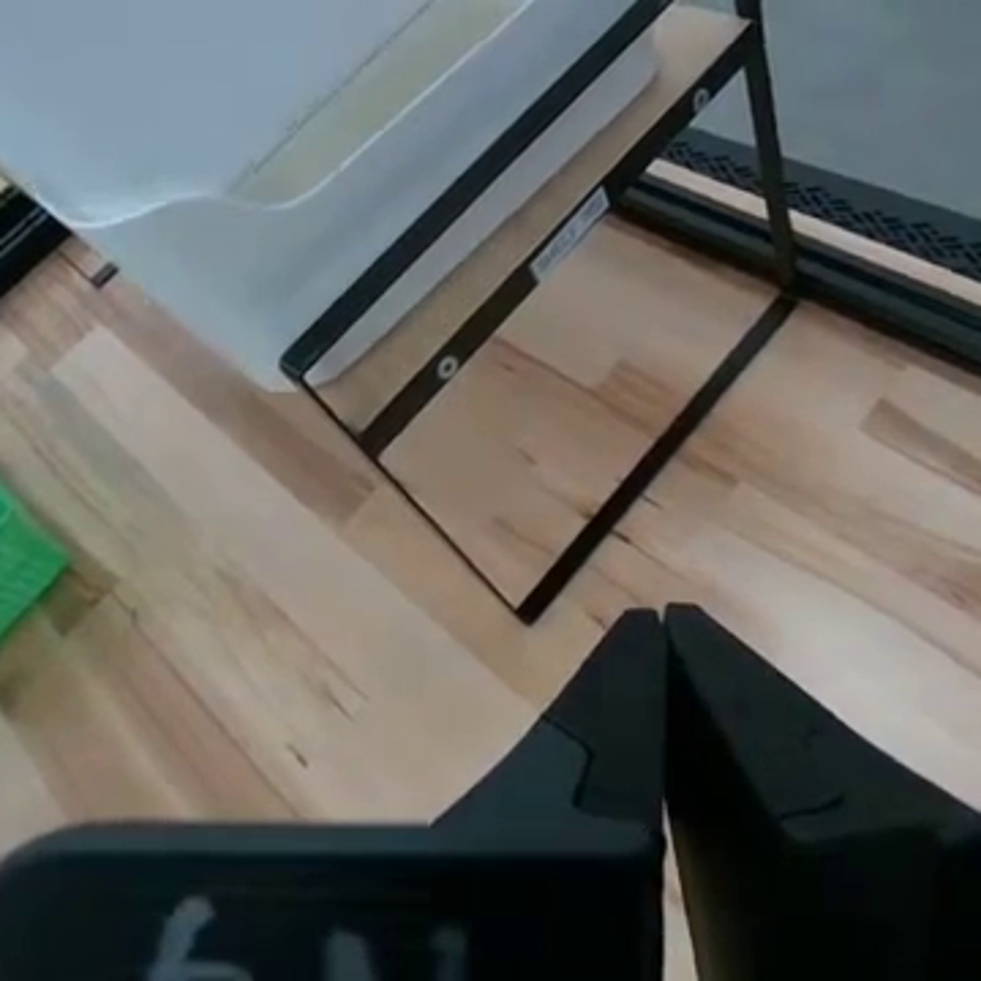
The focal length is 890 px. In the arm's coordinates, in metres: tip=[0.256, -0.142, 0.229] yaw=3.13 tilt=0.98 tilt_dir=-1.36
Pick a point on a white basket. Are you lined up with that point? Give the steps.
White basket: at (153, 123)
Spot straight below the gripper: (812, 927)
Error right in the picture ≈ -0.123 m
Error up in the picture ≈ 0.160 m
Picture right, in the arm's axes = (cos(yaw), sin(yaw)) = (cos(3.13), sin(3.13)) = (-1.000, 0.012)
Picture up, in the arm's axes = (-sin(yaw), cos(yaw)) = (-0.012, -1.000)
Move = error right × picture right + error up × picture up = -0.123 × (-1.000, 0.012) + 0.160 × (-0.012, -1.000) = (0.121, -0.161) m
Goal = tip + move = (0.256, -0.142) + (0.121, -0.161) = (0.377, -0.303) m
Length of the move = √(0.121² + (-0.161)²) = 0.201 m
Lined up (within 0.02 m)? 0.201 ≥ 0.02, so no
